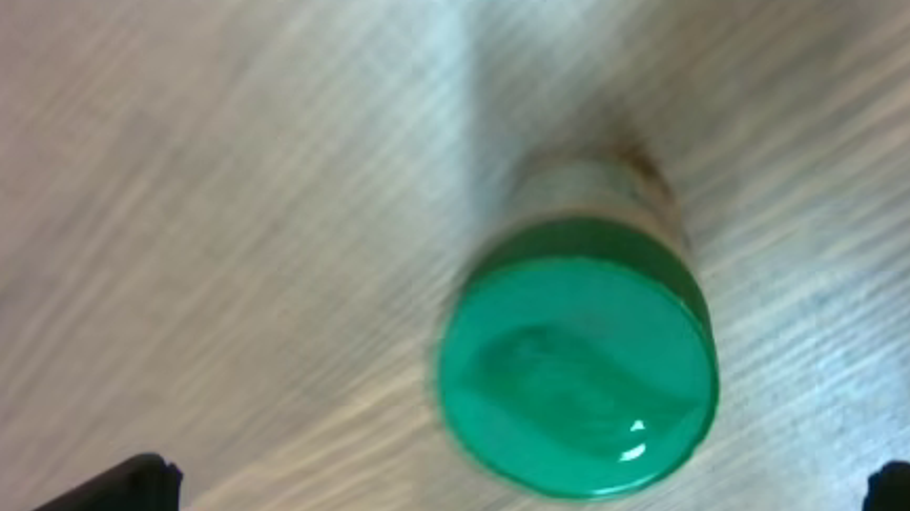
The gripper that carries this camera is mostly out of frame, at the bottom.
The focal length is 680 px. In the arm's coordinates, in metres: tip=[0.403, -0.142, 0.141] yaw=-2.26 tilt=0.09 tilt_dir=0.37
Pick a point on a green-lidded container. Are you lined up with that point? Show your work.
Green-lidded container: pixel (576, 379)
Going straight down, the gripper lands at: (561, 297)
Error right in the image ≈ 0.004 m
Error up in the image ≈ -0.020 m
Image right, in the arm's axes = (cos(yaw), sin(yaw)) = (cos(-2.26), sin(-2.26)) = (-0.636, -0.772)
Image up, in the arm's axes = (-sin(yaw), cos(yaw)) = (0.772, -0.636)
Move = error right * image right + error up * image up = 0.004 * (-0.636, -0.772) + (-0.020) * (0.772, -0.636) = (-0.018, 0.010) m
Target = tip + move = (0.403, -0.142) + (-0.018, 0.010) = (0.385, -0.132) m
Distance to move = sqrt((-0.018)^2 + 0.010^2) = 0.021 m
Lined up (within 0.02 m)? 0.021 >= 0.02, so no
